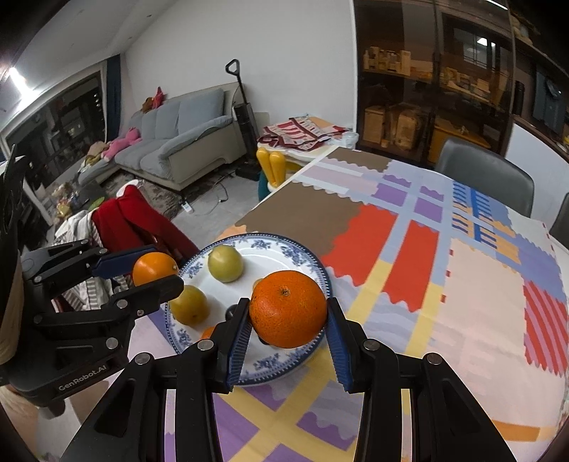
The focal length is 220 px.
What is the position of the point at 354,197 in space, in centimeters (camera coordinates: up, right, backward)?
(9.2, 12.8, -40.6)

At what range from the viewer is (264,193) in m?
1.524

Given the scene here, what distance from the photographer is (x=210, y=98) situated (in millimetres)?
1652

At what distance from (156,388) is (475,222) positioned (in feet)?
1.740

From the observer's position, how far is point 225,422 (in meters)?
0.165

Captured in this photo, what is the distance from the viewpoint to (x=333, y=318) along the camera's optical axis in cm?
9.9

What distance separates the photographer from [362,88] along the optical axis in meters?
0.905

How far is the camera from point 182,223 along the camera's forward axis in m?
1.585

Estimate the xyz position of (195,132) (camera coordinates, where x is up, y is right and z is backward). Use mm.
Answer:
(893, -733, -1460)

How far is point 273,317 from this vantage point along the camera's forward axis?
10.0 cm

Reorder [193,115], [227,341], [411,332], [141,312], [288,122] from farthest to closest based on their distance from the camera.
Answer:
1. [193,115]
2. [288,122]
3. [411,332]
4. [141,312]
5. [227,341]

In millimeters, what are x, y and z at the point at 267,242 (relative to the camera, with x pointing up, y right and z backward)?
(4, -30, -323)

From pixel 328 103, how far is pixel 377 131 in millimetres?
499

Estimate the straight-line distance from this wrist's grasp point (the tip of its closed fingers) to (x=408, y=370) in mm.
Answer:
80

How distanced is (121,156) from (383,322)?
3449mm

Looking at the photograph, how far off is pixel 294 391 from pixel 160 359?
0.167 metres

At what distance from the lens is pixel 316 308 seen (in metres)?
0.104

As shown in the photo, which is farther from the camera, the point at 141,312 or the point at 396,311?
the point at 396,311

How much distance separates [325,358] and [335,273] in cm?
11.5

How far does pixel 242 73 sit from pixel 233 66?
0.168 meters

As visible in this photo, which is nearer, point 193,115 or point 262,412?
point 262,412

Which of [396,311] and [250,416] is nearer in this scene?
[250,416]

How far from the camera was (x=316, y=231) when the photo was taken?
34.8 cm

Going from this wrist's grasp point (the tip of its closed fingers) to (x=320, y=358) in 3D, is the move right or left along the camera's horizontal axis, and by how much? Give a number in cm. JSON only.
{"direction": "right", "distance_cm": 3.4}

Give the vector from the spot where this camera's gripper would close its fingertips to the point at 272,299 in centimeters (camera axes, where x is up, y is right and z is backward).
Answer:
(1.0, -0.9, 2.6)

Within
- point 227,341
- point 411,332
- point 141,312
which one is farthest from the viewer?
point 411,332

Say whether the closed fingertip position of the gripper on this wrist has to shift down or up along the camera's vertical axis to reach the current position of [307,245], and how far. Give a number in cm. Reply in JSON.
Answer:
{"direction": "up", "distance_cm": 3.6}
